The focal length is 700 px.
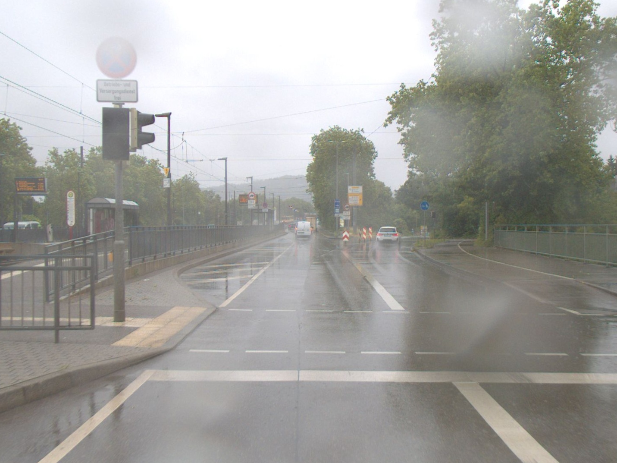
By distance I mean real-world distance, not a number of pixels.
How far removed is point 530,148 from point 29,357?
31.6m

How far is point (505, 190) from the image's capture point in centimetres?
3876

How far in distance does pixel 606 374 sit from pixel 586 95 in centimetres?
3692

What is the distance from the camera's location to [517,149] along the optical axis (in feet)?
114

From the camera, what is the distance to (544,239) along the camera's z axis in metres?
29.7

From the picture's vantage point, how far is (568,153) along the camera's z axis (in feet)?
119

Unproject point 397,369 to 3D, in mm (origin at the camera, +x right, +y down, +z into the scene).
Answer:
(957, 1416, 7500)

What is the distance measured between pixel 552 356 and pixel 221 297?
797 centimetres

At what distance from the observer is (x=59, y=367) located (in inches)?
271

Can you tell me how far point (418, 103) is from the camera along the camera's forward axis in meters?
38.5

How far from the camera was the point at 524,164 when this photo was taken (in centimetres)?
3878

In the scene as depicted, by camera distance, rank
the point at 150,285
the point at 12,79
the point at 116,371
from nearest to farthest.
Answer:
the point at 116,371 → the point at 12,79 → the point at 150,285

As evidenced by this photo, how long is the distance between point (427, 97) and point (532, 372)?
109 ft

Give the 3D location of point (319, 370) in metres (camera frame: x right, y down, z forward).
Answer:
(0.12, 1.38, 7.28)

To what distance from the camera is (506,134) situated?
113ft

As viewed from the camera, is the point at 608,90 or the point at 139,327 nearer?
the point at 139,327

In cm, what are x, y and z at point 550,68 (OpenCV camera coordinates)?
(1246, -799, 3543)

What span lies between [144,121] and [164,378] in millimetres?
4717

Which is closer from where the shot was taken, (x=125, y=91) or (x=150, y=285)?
(x=125, y=91)

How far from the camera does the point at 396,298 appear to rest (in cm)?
1455

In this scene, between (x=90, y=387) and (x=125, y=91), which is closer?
(x=90, y=387)

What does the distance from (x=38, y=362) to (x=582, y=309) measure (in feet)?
32.5

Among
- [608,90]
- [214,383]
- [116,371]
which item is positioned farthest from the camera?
[608,90]
